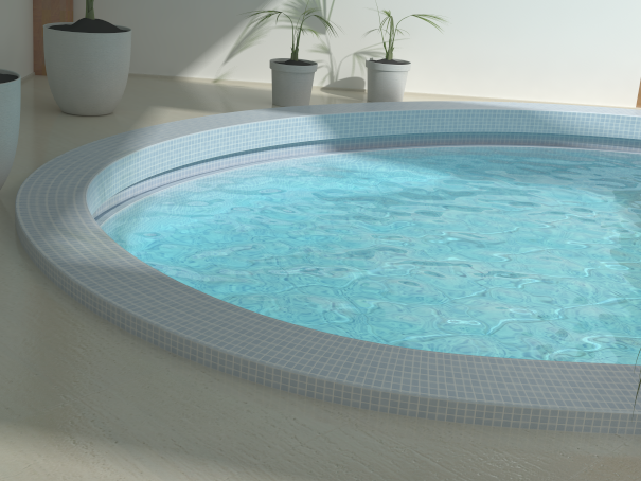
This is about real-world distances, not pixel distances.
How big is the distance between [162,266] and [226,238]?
1.93 ft

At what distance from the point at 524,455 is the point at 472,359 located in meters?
0.49

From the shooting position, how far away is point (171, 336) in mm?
3341

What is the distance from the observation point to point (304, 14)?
7.96 m

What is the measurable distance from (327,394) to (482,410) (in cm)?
50

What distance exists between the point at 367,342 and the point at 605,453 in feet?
2.88

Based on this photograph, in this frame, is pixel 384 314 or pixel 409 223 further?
pixel 409 223

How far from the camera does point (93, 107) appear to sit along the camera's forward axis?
6963 mm

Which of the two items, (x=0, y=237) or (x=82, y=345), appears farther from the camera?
(x=0, y=237)

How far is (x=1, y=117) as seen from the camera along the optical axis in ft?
15.2

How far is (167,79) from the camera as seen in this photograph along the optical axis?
8830mm

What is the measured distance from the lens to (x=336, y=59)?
8.89 metres

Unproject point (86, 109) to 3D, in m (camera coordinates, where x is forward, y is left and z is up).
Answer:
(6.96, 1.76, 0.98)

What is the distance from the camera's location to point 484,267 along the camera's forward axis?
5260 mm

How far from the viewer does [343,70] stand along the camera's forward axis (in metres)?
8.92

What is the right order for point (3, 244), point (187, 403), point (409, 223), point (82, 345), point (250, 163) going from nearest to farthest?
point (187, 403) < point (82, 345) < point (3, 244) < point (409, 223) < point (250, 163)

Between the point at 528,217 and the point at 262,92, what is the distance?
3.20 meters

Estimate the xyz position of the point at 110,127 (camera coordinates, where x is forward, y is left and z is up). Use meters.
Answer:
(6.72, 1.52, 0.82)

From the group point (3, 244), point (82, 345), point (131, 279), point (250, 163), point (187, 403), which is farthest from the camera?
point (250, 163)

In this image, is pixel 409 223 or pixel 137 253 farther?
pixel 409 223

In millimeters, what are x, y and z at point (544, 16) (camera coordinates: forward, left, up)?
(8797, -2087, 2096)

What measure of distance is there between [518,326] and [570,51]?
512cm

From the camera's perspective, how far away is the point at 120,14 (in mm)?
8710
